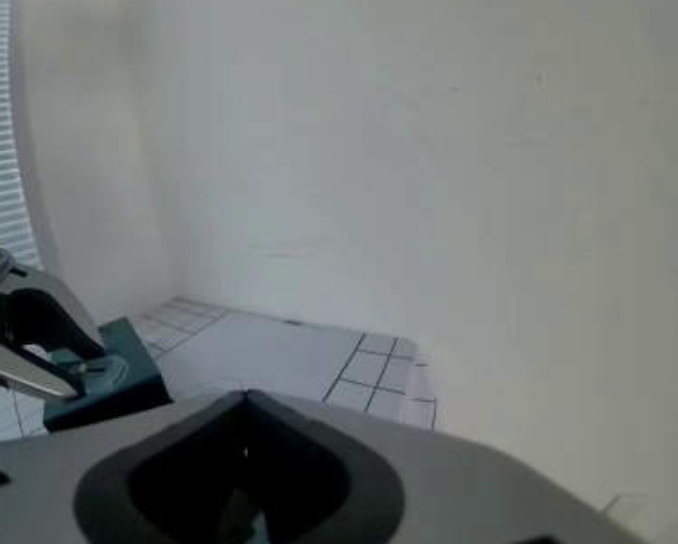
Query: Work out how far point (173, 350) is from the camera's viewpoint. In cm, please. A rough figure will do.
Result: The camera is 40cm from point (173, 350).
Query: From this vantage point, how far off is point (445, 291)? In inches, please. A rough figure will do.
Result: Roughly 15in.
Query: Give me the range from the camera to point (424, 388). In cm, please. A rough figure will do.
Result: The depth is 41cm.
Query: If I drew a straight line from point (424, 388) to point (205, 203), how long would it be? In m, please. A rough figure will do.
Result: Roughly 0.51m.
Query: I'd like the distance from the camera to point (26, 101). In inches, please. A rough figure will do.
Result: It's roughly 10in from the lens.
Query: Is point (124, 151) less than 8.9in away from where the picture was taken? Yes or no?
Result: no
